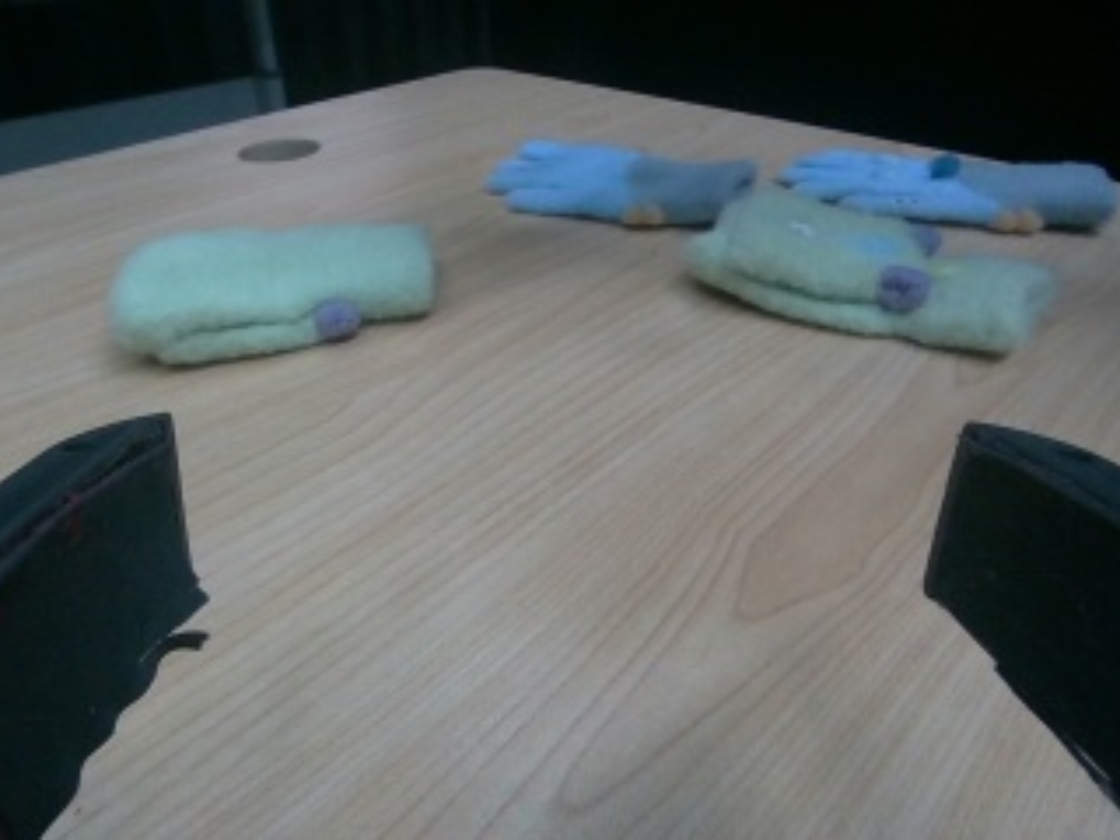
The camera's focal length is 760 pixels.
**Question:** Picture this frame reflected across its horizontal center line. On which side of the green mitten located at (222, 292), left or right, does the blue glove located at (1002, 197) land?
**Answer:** Right

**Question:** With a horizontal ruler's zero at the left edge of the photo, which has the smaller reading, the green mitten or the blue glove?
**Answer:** The green mitten

